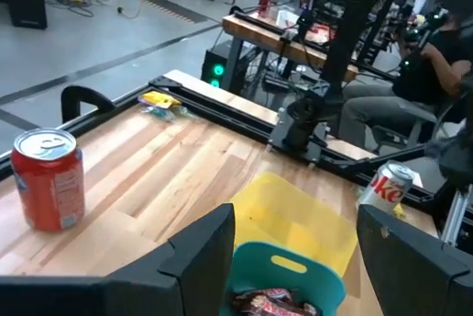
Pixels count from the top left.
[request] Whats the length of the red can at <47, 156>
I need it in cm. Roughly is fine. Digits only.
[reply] 13
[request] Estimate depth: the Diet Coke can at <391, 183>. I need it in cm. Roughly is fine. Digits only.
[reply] 54
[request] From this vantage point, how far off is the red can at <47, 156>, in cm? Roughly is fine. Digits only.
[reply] 31
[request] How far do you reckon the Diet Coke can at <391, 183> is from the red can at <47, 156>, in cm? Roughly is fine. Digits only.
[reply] 51
